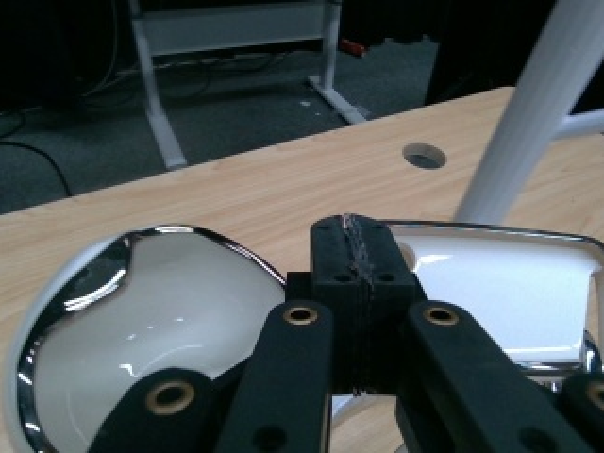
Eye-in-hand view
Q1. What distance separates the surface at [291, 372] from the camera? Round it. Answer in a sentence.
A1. From the look of it, the surface at [291, 372] is 0.06 m from the camera.

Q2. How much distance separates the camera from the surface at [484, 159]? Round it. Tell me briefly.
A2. The surface at [484, 159] sits 0.17 m from the camera.

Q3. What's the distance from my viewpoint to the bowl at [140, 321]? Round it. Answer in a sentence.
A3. From the viewpoint of this photo, the bowl at [140, 321] is 0.23 m away.

